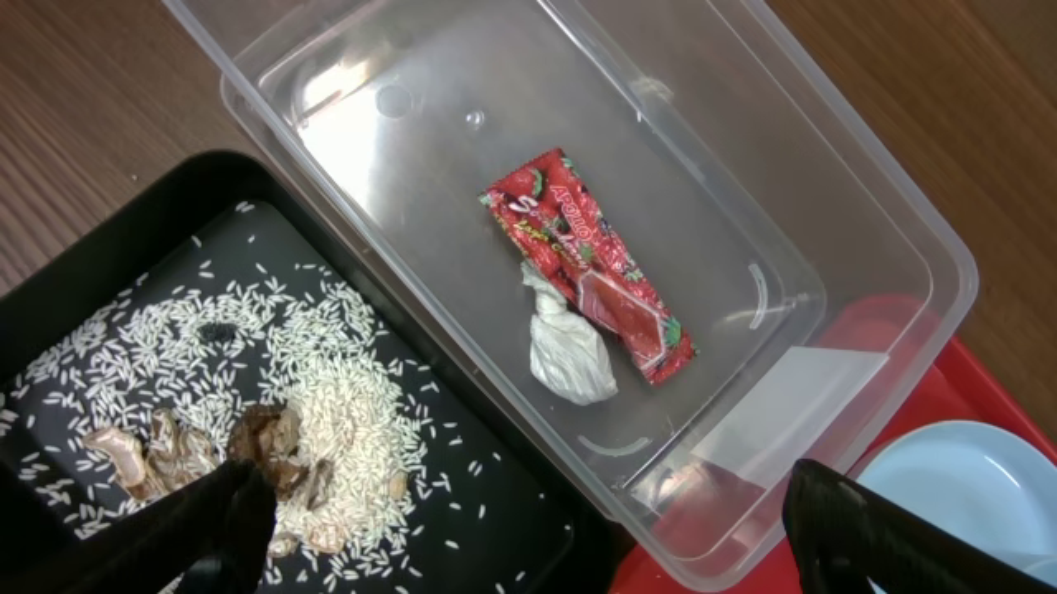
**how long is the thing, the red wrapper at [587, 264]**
Approx. 5.3 in.

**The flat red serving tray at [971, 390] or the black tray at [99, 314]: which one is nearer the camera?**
The black tray.

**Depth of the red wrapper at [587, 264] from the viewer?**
Approx. 10.9 in.

